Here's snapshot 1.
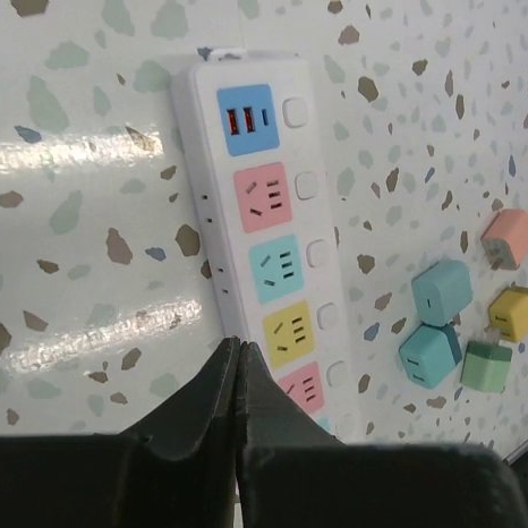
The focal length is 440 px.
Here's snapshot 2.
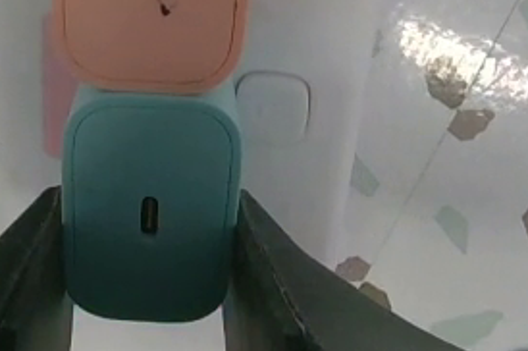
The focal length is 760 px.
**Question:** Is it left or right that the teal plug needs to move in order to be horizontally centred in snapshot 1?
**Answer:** left

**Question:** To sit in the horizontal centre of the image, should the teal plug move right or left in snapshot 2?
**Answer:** right

